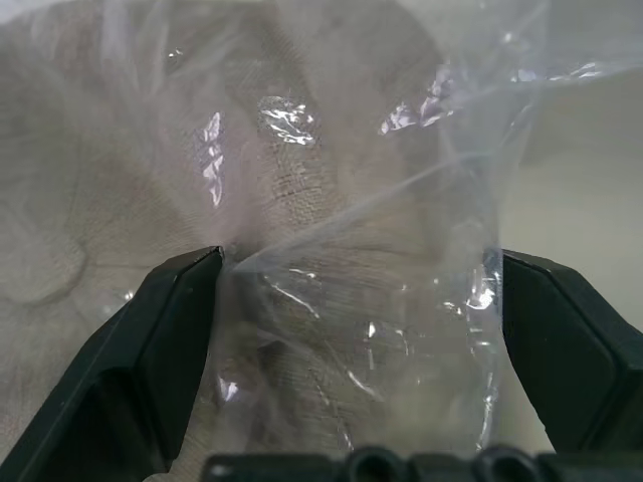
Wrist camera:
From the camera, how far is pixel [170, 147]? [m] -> Close to 0.102 m.
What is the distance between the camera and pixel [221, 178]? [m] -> 0.103 m, roughly.
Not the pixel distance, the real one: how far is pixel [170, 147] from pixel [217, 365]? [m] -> That's roughly 0.057 m.
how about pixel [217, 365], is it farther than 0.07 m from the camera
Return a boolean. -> true
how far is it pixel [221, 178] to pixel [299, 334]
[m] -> approx 0.045 m
